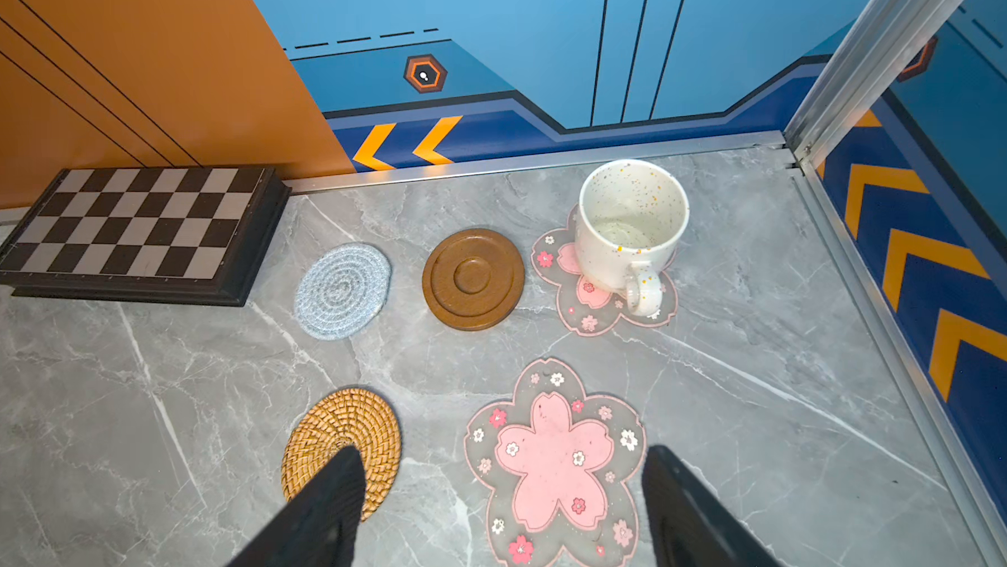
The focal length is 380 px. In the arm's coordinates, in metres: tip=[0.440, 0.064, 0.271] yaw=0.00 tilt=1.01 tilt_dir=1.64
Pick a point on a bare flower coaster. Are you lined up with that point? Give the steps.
Bare flower coaster: pixel (553, 464)
Going straight down, the gripper lands at: (539, 487)
Offset right in the image: about 0.012 m
Offset up in the image: about 0.015 m
Image right, in the arm's axes = (cos(yaw), sin(yaw)) = (cos(0.00), sin(0.00)) = (1.000, 0.000)
Image up, in the arm's axes = (-sin(yaw), cos(yaw)) = (0.000, 1.000)
Move = offset right * image right + offset up * image up = 0.012 * (1.000, 0.000) + 0.015 * (0.000, 1.000) = (0.012, 0.015) m
Target = tip + move = (0.440, 0.064) + (0.012, 0.015) = (0.452, 0.079) m
Length of the move = sqrt(0.012^2 + 0.015^2) = 0.019 m
Lined up (within 0.02 m)? 0.019 < 0.02, so yes
